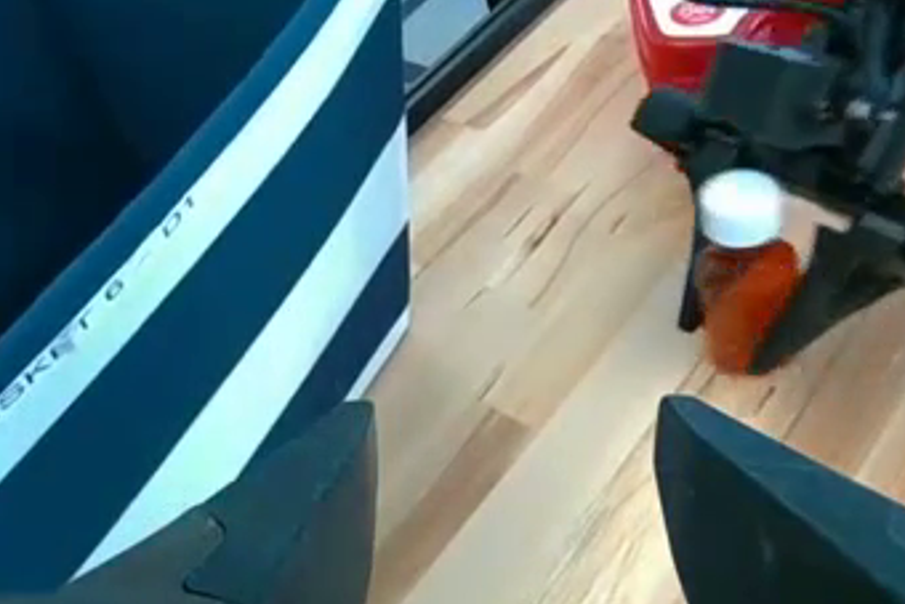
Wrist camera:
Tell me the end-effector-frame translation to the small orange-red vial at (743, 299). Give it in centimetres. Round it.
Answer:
Right by 13 cm, then down by 9 cm, then forward by 28 cm.
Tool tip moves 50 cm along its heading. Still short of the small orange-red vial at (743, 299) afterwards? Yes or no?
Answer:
No.
